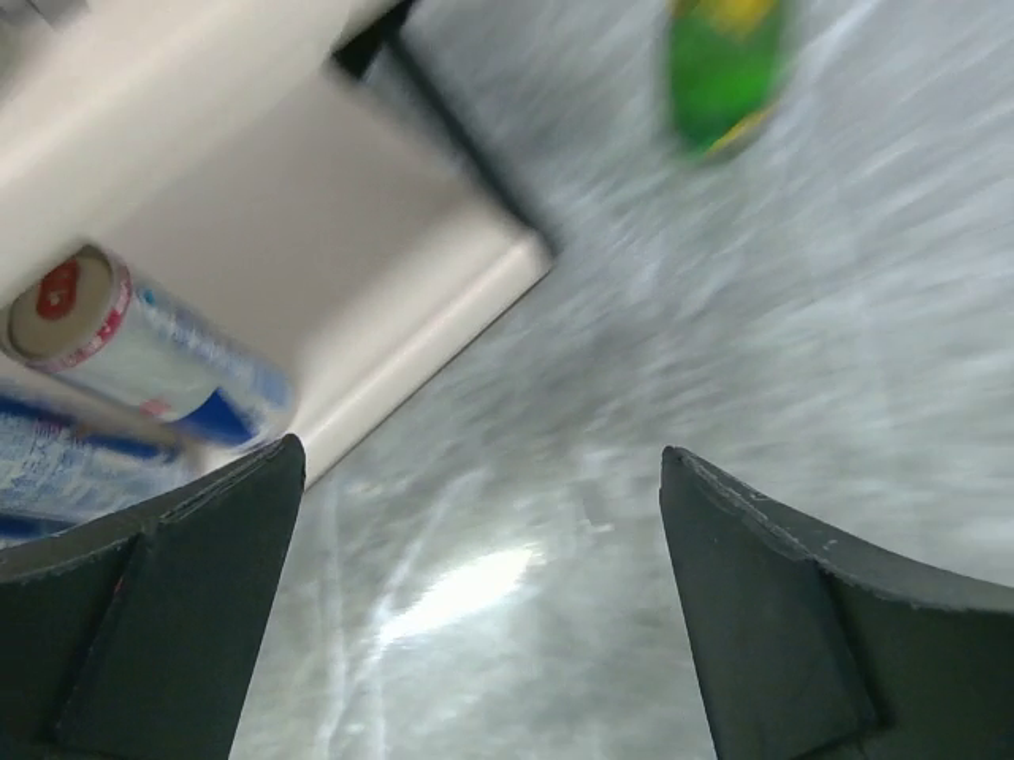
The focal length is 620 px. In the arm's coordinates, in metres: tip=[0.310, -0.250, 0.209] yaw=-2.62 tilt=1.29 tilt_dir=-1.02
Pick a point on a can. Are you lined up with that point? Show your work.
Can: at (97, 325)
Where the gripper would land, going straight down: (534, 562)
Offset right in the image: about -0.148 m
Offset up in the image: about 0.063 m
Image right, in the arm's axes = (cos(yaw), sin(yaw)) = (cos(-2.62), sin(-2.62)) = (-0.867, -0.498)
Image up, in the arm's axes = (-sin(yaw), cos(yaw)) = (0.498, -0.867)
Move = offset right * image right + offset up * image up = -0.148 * (-0.867, -0.498) + 0.063 * (0.498, -0.867) = (0.160, 0.019) m
Target = tip + move = (0.310, -0.250) + (0.160, 0.019) = (0.470, -0.231) m
Length of the move = sqrt(0.160^2 + 0.019^2) = 0.161 m
Lined up (within 0.02 m)? 0.161 >= 0.02, so no
